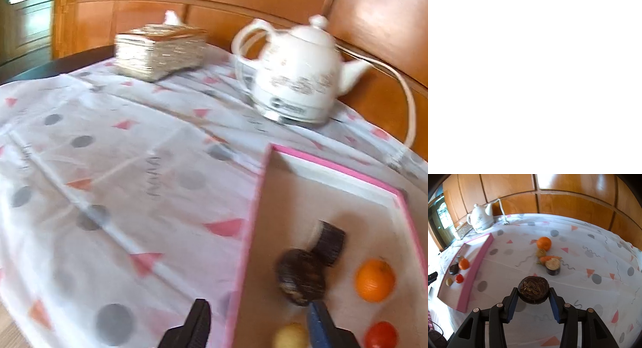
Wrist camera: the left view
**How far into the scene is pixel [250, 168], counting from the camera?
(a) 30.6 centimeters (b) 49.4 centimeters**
a

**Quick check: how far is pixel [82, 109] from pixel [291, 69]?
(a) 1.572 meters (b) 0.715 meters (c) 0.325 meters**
c

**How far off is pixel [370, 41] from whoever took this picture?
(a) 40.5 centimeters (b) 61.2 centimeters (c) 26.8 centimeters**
a

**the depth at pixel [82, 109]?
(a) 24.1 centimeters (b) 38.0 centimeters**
b

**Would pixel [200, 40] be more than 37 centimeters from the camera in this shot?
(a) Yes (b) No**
a

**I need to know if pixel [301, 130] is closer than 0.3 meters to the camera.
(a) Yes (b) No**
b

